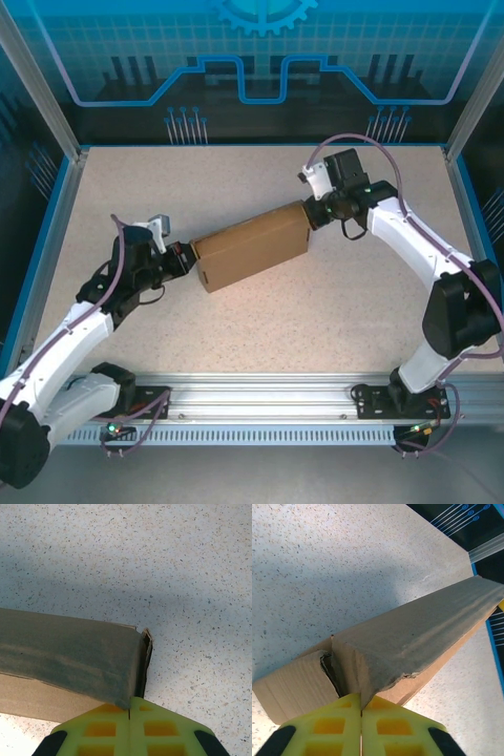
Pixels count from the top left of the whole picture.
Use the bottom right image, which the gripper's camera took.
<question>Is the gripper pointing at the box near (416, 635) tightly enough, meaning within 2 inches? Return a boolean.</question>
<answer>true</answer>
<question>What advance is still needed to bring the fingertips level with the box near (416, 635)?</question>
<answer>around 1.2 inches</answer>
